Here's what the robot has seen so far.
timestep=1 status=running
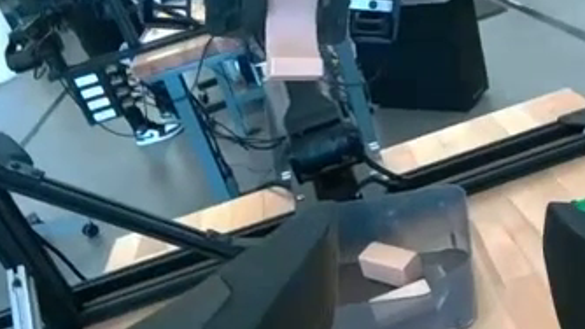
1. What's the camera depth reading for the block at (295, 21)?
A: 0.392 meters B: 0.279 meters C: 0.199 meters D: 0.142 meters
A
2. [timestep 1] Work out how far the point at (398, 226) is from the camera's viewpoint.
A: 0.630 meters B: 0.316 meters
A
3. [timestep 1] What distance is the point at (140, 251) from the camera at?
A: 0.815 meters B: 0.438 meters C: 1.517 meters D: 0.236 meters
A
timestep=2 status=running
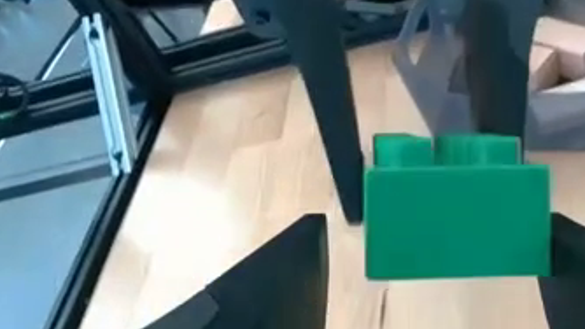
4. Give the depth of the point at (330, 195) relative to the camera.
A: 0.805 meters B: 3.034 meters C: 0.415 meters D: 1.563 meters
C
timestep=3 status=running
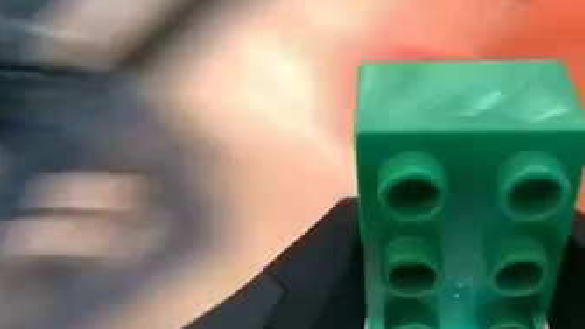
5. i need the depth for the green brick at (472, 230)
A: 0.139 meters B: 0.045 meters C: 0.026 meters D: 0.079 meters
D
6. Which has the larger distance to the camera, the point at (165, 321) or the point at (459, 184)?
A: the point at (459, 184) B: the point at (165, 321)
B
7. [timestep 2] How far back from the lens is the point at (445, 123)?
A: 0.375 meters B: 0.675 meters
A
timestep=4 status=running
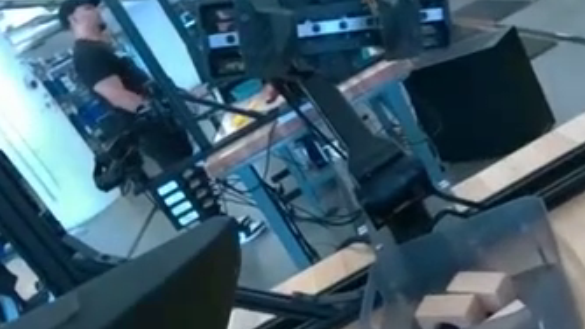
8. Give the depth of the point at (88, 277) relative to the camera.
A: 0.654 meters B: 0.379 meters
A
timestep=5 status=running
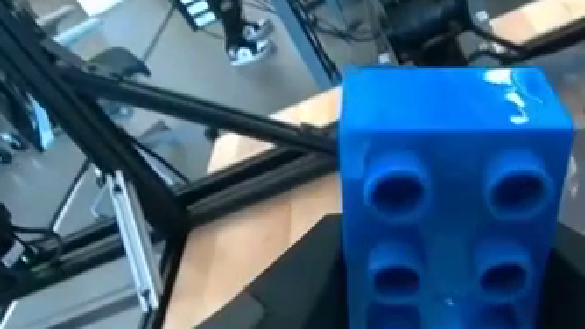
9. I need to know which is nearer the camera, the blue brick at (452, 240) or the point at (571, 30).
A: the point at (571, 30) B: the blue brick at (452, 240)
B
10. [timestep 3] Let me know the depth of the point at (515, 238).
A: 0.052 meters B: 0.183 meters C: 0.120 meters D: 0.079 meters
D
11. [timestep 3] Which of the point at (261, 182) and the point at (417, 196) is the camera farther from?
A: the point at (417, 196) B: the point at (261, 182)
B
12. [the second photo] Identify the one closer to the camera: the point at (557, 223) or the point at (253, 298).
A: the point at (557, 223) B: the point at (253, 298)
B
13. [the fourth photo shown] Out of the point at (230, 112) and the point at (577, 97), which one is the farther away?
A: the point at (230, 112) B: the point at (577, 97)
B
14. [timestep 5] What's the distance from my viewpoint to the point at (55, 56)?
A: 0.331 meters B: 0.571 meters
B
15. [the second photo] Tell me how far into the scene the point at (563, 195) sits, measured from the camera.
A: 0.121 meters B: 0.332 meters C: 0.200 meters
B
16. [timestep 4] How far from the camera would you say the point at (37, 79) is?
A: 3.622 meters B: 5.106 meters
B
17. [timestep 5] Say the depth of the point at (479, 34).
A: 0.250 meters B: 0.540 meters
B
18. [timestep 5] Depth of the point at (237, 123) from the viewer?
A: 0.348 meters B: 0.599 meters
B
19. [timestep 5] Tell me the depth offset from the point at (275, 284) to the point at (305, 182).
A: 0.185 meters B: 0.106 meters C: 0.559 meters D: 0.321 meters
C
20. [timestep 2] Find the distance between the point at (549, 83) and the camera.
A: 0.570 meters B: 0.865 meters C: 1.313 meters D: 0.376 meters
D
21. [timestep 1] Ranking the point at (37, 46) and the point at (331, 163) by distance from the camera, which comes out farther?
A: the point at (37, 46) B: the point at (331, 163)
A
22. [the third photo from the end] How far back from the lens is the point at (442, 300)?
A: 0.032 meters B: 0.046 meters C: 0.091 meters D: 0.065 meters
C
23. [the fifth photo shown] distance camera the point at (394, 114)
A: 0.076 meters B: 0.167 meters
A
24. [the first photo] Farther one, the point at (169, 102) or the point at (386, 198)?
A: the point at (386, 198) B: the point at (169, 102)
B
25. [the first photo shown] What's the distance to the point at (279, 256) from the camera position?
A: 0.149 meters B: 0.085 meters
B
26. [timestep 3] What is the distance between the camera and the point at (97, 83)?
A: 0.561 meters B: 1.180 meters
A
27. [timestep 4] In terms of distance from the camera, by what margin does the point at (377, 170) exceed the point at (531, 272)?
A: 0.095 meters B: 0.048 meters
A
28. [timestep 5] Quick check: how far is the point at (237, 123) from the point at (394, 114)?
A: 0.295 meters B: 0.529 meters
B
